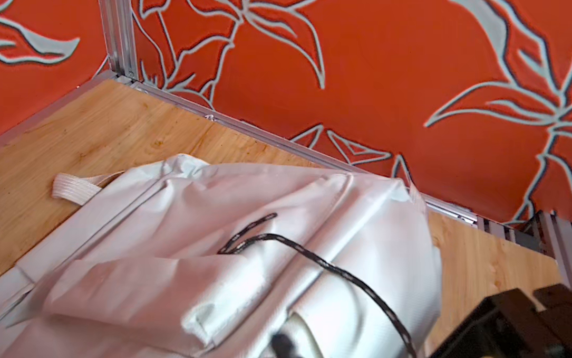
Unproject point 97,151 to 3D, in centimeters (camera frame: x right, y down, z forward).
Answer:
(-24.6, -3.4, 45.8)

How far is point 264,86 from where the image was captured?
580 millimetres

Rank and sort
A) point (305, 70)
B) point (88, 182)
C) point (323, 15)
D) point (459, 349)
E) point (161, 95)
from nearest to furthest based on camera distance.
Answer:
point (459, 349)
point (88, 182)
point (323, 15)
point (305, 70)
point (161, 95)

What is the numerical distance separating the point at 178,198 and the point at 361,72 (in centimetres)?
30.7

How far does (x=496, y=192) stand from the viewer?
1.816 ft

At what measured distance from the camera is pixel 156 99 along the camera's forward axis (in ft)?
1.82

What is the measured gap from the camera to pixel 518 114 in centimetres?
47.5

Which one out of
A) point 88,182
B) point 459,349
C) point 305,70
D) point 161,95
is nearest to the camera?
point 459,349

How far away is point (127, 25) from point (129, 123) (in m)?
0.19

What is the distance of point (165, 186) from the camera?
1.304ft

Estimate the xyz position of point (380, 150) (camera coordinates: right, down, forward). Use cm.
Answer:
(15.3, -4.3, 57.6)

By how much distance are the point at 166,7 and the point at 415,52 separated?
0.38 metres

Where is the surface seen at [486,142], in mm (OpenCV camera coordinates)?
(287, -49, 513)

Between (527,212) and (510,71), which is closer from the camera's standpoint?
(510,71)

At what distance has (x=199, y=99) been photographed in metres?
0.64

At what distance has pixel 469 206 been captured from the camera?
580mm

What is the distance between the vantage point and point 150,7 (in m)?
0.56

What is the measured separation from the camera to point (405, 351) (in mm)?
194

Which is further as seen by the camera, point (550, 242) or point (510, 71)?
point (550, 242)

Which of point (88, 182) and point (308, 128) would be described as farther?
point (308, 128)

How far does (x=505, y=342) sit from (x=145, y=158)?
0.43 m

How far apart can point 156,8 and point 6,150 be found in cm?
29.4

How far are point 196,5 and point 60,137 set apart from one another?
0.27m
